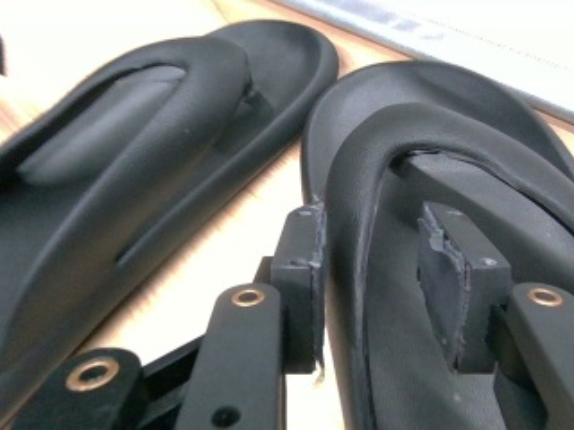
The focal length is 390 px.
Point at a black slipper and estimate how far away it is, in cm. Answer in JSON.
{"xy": [95, 192], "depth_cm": 14.4}
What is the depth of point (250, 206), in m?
0.20
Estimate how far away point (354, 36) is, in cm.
24.5
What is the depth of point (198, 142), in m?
0.16
